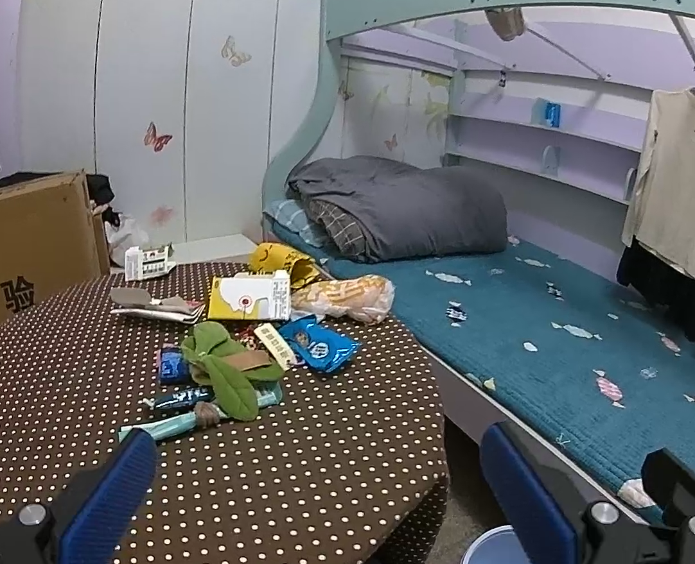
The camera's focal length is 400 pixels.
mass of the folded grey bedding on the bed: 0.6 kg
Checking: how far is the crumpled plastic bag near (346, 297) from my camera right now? 18.7 inches, roughly.
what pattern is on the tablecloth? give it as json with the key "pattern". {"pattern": "polka dots"}
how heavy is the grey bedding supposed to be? it's given as 0.6 kg.
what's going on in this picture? a robot's gripper is in front of a round table with packets, boxes and a leafy green thing on it, next to a bed with teal bedding in a bedroom.
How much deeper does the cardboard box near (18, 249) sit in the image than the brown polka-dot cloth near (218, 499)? The gap is 20.8 inches.
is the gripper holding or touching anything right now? no, its jaws are open and it isn't holding anything.
